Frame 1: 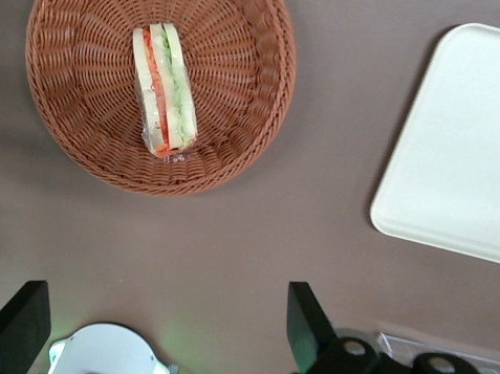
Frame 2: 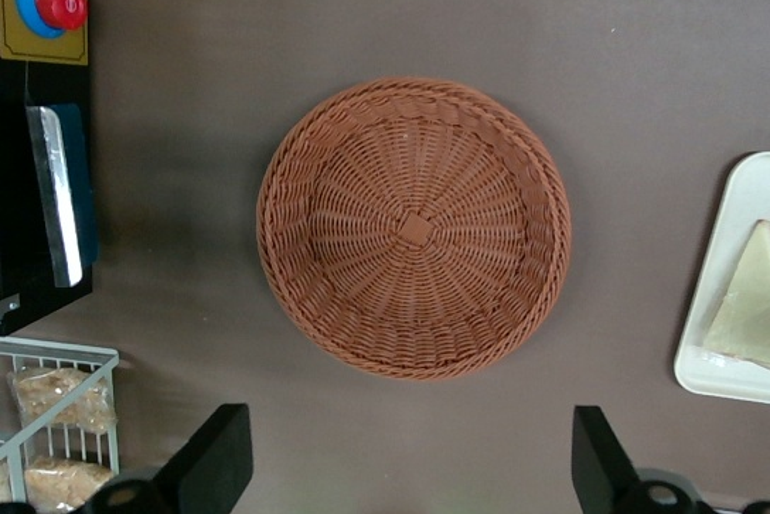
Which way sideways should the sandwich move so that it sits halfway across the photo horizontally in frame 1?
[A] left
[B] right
B
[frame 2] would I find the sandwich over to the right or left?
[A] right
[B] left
A
